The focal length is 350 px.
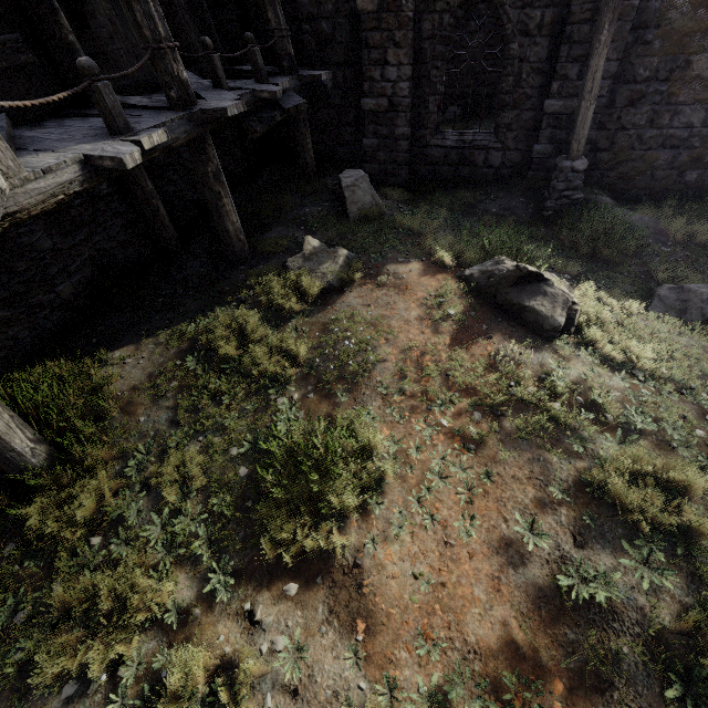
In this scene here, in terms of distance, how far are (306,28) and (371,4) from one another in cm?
162

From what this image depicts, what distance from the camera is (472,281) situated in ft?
18.8

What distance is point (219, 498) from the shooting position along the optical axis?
3834 mm

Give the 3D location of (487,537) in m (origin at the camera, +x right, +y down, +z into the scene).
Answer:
(1.25, 1.72, 3.33)

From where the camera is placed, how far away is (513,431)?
12.9 ft

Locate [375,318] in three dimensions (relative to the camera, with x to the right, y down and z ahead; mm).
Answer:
(329, -549, 5402)

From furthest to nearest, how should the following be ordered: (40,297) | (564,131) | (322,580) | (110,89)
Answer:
(564,131)
(40,297)
(110,89)
(322,580)

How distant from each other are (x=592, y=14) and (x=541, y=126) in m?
2.10

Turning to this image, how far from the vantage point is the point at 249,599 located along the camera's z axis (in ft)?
10.7

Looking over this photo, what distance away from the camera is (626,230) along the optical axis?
24.4 feet

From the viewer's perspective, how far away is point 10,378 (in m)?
5.38

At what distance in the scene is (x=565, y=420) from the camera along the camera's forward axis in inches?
154

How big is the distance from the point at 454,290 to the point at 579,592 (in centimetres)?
394

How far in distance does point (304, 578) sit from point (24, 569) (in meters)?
2.87

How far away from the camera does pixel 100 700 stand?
2869 millimetres

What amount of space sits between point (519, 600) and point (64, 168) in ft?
20.3

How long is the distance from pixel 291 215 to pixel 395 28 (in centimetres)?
524

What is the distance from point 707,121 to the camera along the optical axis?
8492mm

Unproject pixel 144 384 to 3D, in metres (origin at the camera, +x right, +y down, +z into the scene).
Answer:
(-3.03, 0.44, 5.12)

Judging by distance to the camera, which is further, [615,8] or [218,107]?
[615,8]

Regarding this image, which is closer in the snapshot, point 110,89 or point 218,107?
point 110,89

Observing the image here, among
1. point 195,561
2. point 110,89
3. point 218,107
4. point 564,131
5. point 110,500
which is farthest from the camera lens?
point 564,131

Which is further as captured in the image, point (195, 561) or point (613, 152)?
point (613, 152)
